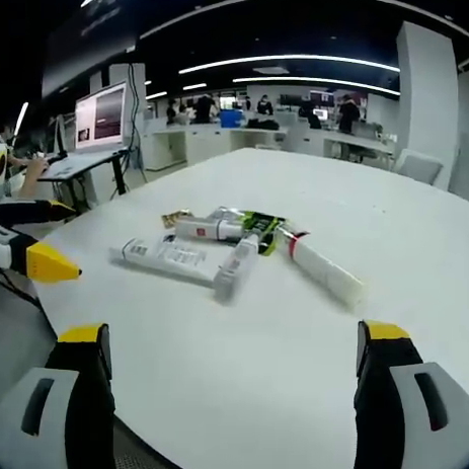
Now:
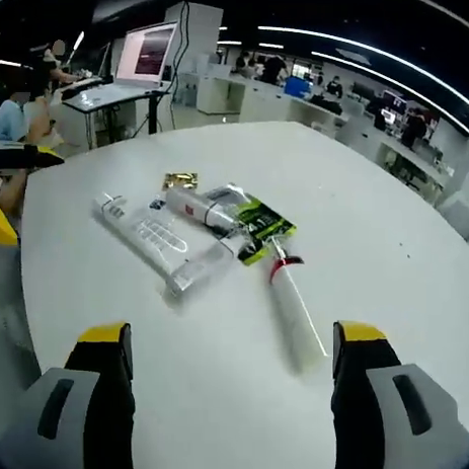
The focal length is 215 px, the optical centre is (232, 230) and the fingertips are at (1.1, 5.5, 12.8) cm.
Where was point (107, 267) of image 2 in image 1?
[150, 297]
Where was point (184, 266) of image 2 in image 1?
[222, 270]
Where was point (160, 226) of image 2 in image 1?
[182, 251]
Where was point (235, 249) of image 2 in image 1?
[256, 244]
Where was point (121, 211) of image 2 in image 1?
[143, 247]
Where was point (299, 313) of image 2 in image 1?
[327, 266]
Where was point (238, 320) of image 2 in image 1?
[282, 293]
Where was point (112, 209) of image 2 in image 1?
[134, 248]
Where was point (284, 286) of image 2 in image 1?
[305, 254]
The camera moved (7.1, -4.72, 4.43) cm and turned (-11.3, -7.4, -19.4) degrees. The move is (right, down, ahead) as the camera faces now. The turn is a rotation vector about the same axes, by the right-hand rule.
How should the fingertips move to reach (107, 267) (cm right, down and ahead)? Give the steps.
In image 1: (150, 297)
Lens distortion: too large to triangulate
Depth by eye ≈ 23.7 cm
Right of the camera ≈ -15.8 cm
Down from the camera ≈ 4.7 cm
From the fingertips = (right, down, depth) - fingertips = (-15.8, 4.7, 23.7) - (1.1, 5.5, 12.8) = (-16.9, -0.8, 10.9) cm
Between the fingers? no
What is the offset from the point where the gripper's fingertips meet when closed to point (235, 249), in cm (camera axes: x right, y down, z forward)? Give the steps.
In image 1: (256, 244)
Lens distortion: small
Without the rotation = (256, 244) rotated by (11.3, 7.4, 19.4) degrees = (285, 214)
Shift in x = 285 - 235 = 50 px
Pixels from centre = 285 - 232 = 53 px
Depth = (focal length * move right - pixels from centre * move ahead) / shift = (215 * 7.1 - 53 * 4.43) / 50 = (1526.5 - 234.79) / 50 = 1291.71 / 50 = 25.8 cm
Right of the camera = (x - centre x) * depth / focal length = (235 - 232) * 25.8 / 215 = 0.4 cm
Down from the camera = (y - centre y) * depth / focal length = (249 - 230) * 25.8 / 215 = 2.3 cm
From the fingertips = (right, down, depth) - fingertips = (0.4, 2.3, 25.8) - (1.1, 5.5, 12.8) = (-0.7, -3.2, 13.0) cm
Between the fingers? no
